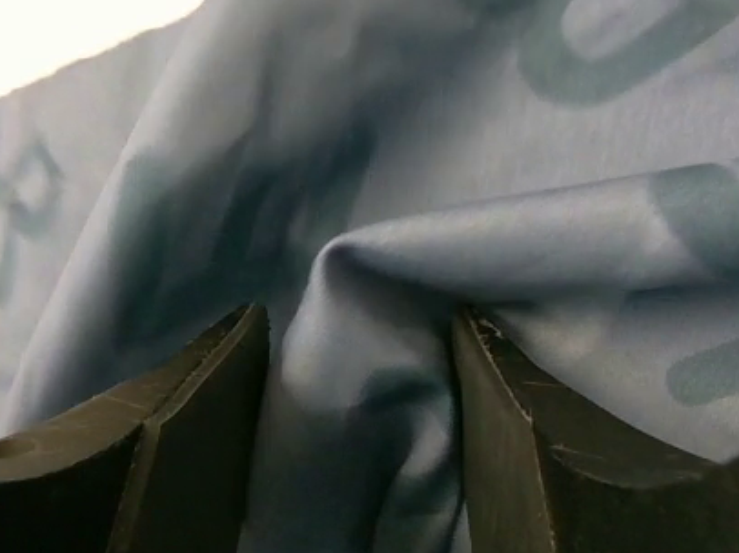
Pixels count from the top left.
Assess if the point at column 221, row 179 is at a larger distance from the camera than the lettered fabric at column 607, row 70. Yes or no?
Yes
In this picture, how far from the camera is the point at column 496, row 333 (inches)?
The distance between the lens and the point at column 496, row 333 is 4.8 in.
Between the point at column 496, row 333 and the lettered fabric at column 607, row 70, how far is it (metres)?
Going straight from the lettered fabric at column 607, row 70 to the point at column 496, row 333 covers 0.054 m.
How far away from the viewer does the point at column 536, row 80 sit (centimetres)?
In camera coordinates, the point at column 536, row 80 has a depth of 14.0 cm.
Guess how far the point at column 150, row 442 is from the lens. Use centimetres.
The camera sees the point at column 150, row 442 at a depth of 8.1 cm.
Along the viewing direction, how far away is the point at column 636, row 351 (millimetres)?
The distance between the lens and the point at column 636, row 351 is 120 mm.
